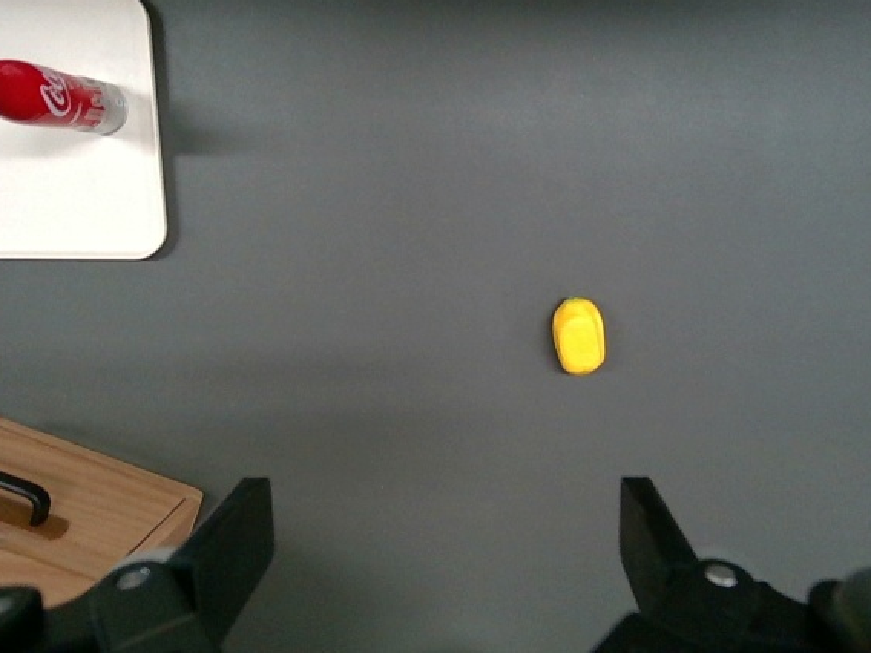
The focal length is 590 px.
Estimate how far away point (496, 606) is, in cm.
68.5
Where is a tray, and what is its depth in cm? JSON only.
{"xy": [69, 200], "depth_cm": 59.8}
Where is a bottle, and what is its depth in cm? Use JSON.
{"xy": [48, 94], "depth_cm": 47.8}
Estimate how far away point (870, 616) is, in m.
0.084
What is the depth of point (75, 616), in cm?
9.6
